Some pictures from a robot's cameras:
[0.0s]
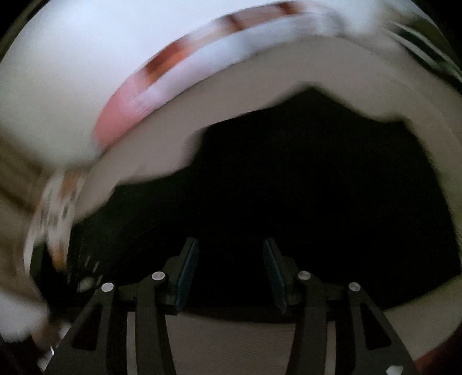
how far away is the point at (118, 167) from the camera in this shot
19.8 inches

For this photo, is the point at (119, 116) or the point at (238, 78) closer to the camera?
the point at (238, 78)

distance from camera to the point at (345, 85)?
8.9 inches

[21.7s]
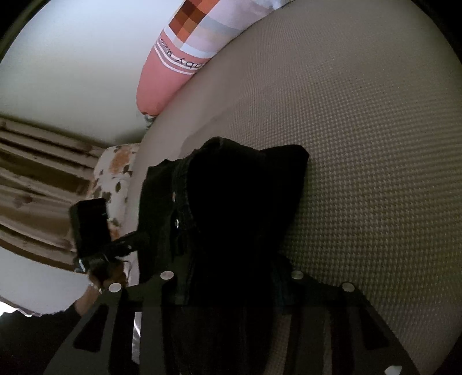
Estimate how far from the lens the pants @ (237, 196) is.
3.8 inches

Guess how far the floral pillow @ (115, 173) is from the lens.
30.2 inches

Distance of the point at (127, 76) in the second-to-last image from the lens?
16.6 inches

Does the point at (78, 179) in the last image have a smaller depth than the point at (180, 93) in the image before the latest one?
no

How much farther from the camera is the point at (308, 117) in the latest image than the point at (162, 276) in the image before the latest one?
1.6 inches

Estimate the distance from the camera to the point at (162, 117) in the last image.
20.7 inches

